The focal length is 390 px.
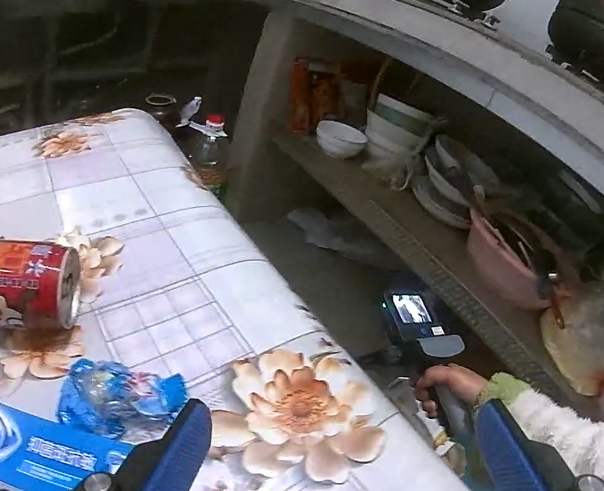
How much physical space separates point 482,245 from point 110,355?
2.103ft

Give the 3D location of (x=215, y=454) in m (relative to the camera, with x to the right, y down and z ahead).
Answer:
(-0.058, 0.130, 0.217)

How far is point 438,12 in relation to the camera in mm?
513

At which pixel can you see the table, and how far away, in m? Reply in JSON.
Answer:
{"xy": [151, 209], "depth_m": 0.398}

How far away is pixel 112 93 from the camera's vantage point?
3.830ft

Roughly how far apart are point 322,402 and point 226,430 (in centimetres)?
7.5

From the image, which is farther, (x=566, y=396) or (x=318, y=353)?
(x=566, y=396)

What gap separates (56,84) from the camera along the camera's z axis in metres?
1.031

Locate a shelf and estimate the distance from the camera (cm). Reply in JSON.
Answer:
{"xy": [401, 209], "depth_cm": 81.9}

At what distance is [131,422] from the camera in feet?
0.706

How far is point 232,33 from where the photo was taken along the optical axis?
1.300 meters

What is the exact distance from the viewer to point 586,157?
0.419 m

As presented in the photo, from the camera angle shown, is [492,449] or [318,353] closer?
[492,449]

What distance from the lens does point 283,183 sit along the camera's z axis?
1218mm

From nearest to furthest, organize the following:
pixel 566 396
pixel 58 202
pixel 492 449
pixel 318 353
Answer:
pixel 492 449
pixel 318 353
pixel 58 202
pixel 566 396

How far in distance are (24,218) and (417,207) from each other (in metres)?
0.754

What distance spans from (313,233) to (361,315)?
1.091 feet

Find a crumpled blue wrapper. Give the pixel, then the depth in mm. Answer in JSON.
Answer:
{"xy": [118, 395], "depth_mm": 203}

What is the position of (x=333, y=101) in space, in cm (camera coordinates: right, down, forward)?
(7.9, -40.5, 102.9)

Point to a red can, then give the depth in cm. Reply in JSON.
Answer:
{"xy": [17, 292], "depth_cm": 20.6}

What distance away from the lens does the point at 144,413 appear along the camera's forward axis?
8.16 inches
